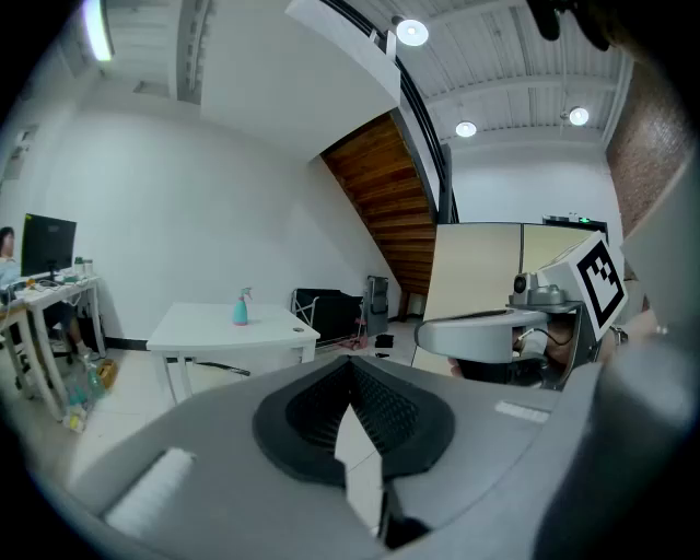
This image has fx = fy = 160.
In the real scene, point [350, 206] and point [233, 191] are separated by 1.65 m, point to point.
The 3D distance between point [310, 177] and point [353, 234] comes to 1.08 m.
Seen from the camera, point [350, 206] lies at a depth of 2.47 m.
Of the two, point [481, 218] and point [233, 191], the one nearest the camera is point [233, 191].
Behind point [310, 177], at a greater camera distance, sits point [353, 234], by 0.66 m.
Of point [372, 207] and point [278, 150], the camera is closer to point [278, 150].
